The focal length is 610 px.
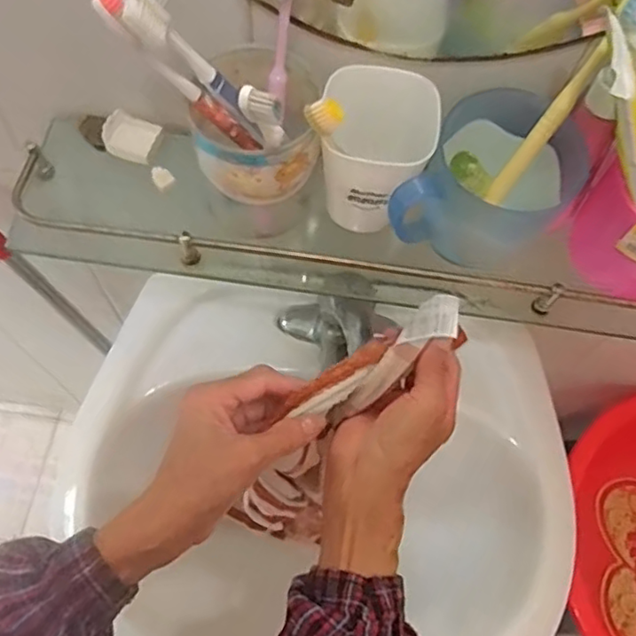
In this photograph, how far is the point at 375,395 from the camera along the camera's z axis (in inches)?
15.73

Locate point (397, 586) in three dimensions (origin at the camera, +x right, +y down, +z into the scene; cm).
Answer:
(4.6, 15.6, 35.6)

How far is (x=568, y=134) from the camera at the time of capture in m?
0.370

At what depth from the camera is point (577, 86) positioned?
0.346 m

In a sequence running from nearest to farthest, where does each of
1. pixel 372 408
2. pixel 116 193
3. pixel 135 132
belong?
pixel 372 408 < pixel 135 132 < pixel 116 193

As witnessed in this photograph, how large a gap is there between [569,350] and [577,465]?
5.62 inches

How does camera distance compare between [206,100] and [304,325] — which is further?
[304,325]

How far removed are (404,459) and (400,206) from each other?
0.497ft

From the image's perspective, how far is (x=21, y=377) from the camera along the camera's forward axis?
1.272 m

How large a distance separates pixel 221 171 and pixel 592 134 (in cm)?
23.0

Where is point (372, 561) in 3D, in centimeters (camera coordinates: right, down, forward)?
(3.1, 14.0, 35.5)

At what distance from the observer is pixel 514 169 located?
15.06 inches

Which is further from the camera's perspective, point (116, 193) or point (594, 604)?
point (594, 604)

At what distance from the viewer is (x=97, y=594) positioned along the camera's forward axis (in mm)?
324

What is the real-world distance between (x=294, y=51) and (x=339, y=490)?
27.1cm

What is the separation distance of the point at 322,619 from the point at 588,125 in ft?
1.087

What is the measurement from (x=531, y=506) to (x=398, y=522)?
27.9cm

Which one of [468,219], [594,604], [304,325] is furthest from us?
[594,604]

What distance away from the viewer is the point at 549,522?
575 mm

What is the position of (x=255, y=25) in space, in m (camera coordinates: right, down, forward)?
(-0.038, -0.178, 0.372)

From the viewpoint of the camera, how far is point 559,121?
0.358m

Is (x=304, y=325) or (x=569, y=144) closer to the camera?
(x=569, y=144)

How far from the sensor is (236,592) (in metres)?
0.625
